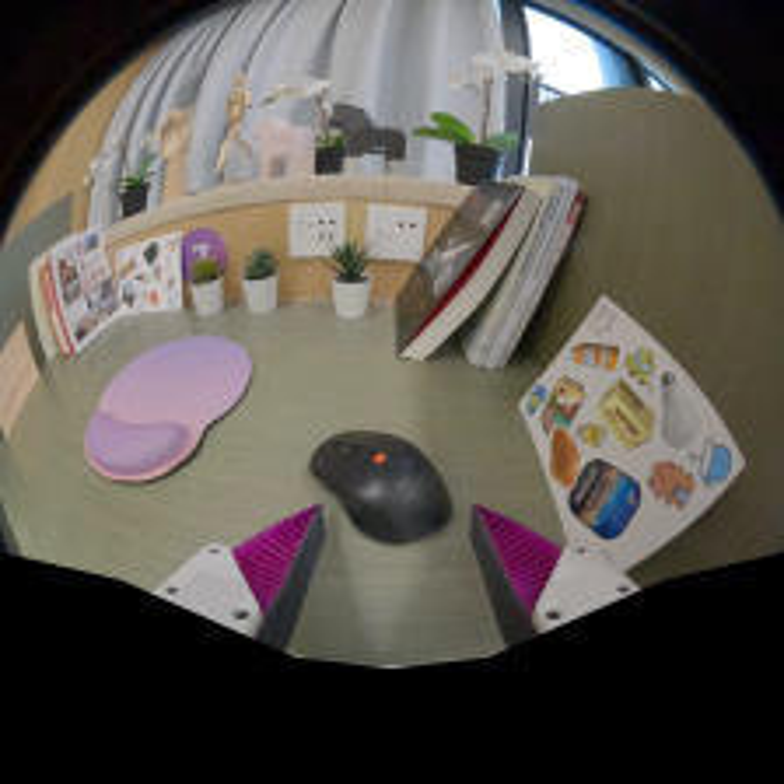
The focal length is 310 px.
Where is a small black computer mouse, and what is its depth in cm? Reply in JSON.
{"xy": [390, 491], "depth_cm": 18.3}
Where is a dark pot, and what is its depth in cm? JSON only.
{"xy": [474, 166], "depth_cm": 37.6}
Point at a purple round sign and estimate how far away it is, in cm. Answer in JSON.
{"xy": [201, 243], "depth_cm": 41.0}
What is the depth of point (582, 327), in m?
0.250
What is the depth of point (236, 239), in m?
0.416
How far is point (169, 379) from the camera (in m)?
0.296
